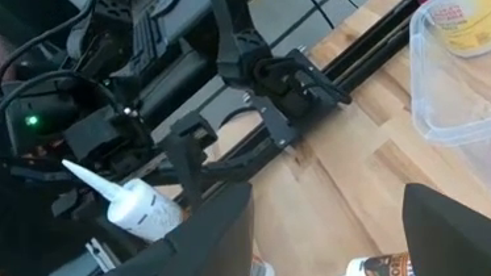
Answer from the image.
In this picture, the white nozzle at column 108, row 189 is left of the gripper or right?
Left
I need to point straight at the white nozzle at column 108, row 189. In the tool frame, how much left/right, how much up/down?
Left: 18.6 cm; down: 14.2 cm
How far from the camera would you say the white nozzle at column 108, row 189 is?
40.8 cm
